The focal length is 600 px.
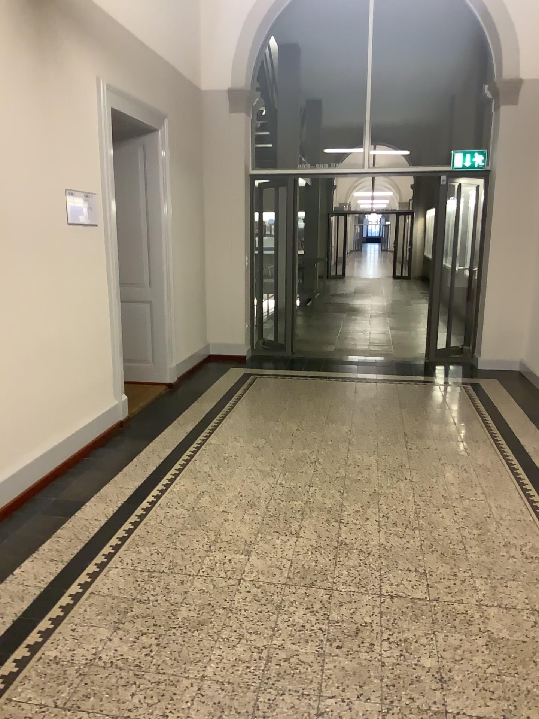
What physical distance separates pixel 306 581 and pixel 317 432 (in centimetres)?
195

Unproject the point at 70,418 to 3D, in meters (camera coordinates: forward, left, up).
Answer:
(3.86, 1.28, -0.43)

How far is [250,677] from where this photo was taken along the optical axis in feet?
6.69

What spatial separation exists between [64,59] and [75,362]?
1891 millimetres

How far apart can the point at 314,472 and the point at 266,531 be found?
82cm

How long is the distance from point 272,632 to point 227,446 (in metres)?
1.99

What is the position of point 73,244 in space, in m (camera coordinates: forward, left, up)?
(3.82, 1.25, 0.69)

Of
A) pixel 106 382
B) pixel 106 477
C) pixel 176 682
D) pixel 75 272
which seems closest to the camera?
pixel 176 682

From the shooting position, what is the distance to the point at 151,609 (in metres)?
2.37

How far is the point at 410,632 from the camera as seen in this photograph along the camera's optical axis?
7.41ft

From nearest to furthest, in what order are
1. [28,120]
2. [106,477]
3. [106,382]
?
[28,120], [106,477], [106,382]

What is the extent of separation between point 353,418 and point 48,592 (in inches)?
113

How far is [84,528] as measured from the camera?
3.02 metres

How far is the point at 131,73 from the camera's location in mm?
4684

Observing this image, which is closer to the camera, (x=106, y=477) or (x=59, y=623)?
(x=59, y=623)

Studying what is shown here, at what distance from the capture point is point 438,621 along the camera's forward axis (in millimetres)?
2322

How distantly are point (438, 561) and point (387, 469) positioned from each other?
1095 millimetres

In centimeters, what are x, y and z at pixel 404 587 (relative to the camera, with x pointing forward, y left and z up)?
(253, -58, -100)

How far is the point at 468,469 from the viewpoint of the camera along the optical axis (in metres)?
3.80

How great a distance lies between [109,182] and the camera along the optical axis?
14.3 feet

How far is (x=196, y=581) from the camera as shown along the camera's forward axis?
2564mm

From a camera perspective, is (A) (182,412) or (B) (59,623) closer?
(B) (59,623)

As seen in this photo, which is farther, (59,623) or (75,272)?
(75,272)
